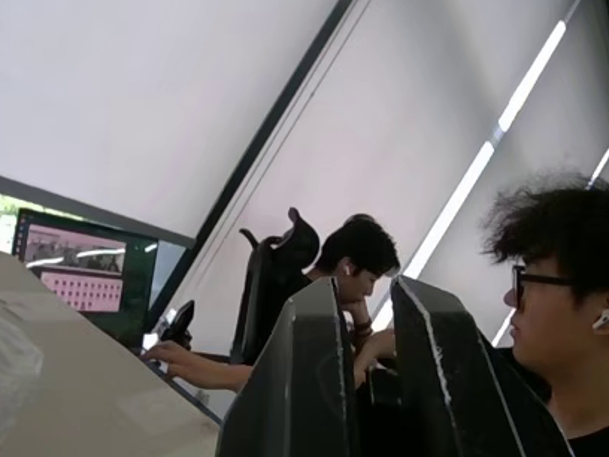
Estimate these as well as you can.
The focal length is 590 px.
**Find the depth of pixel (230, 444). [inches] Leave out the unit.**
2.6

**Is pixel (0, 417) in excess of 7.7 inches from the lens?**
yes

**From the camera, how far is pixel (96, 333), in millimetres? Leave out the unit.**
709

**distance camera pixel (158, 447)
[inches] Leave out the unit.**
20.9

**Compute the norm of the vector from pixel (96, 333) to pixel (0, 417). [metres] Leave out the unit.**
0.300

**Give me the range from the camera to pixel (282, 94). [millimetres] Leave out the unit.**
1657

